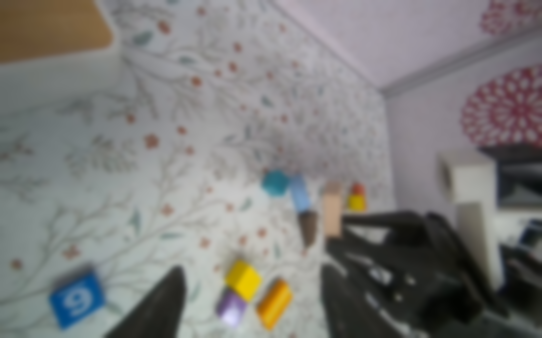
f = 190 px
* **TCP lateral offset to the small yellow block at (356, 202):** right 24.1 centimetres
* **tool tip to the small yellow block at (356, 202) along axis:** 29.7 centimetres
